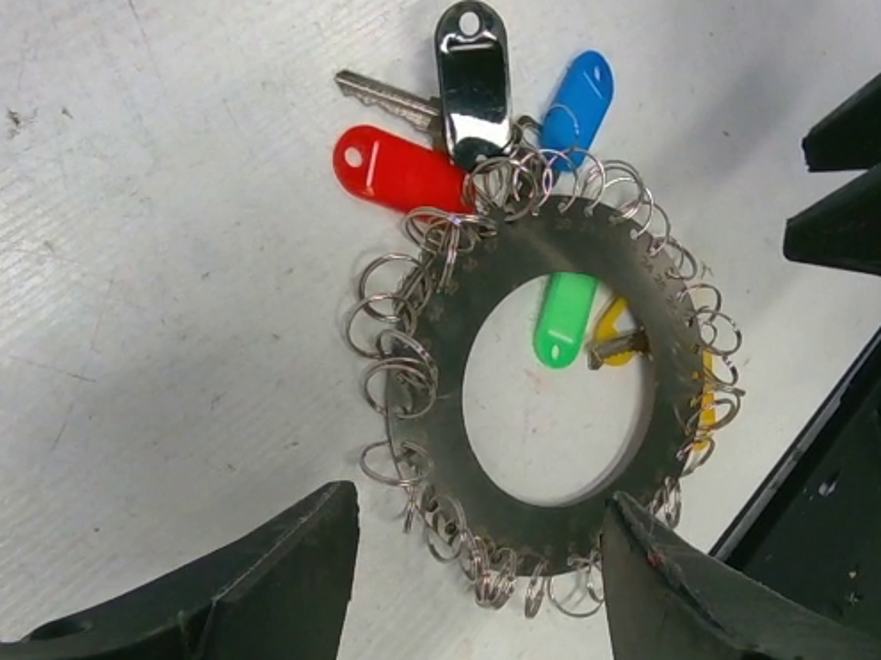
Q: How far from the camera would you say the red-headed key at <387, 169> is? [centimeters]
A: 21.5 cm
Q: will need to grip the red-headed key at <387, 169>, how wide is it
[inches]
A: 0.8 in
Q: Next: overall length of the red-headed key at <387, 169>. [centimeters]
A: 4.3 cm
